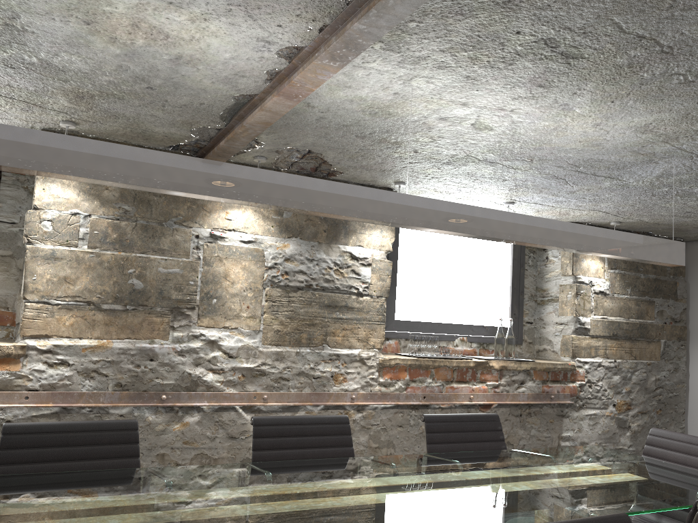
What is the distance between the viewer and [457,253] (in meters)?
4.61

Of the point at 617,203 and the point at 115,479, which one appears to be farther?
the point at 617,203

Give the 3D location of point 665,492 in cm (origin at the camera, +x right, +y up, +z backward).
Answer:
(119, -86, -226)

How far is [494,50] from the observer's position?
191 centimetres

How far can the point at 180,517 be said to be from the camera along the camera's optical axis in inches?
65.5

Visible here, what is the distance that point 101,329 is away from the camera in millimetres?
3093

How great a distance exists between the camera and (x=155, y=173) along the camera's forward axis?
177cm

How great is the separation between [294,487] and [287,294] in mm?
1647

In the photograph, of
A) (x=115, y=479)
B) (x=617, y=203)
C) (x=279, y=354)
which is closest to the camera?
(x=115, y=479)

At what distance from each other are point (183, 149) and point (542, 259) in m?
2.99

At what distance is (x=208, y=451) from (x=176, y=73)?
2.03 metres

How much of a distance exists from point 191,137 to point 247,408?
1520mm

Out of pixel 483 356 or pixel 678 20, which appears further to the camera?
pixel 483 356

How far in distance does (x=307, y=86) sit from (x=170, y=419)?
6.62 feet

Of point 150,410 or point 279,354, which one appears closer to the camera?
point 150,410

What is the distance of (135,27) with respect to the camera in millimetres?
1900

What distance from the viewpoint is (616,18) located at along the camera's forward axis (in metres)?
1.67

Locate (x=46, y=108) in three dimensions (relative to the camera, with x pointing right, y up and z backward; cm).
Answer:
(-137, 69, -274)

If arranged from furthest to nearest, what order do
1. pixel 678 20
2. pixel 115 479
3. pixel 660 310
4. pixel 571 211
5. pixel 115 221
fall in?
pixel 660 310 → pixel 571 211 → pixel 115 221 → pixel 115 479 → pixel 678 20

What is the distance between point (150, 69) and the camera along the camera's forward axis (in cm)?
222

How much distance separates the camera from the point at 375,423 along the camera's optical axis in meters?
3.76

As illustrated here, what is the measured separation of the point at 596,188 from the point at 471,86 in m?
1.73

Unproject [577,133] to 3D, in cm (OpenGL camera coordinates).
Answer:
(100, 56, -264)
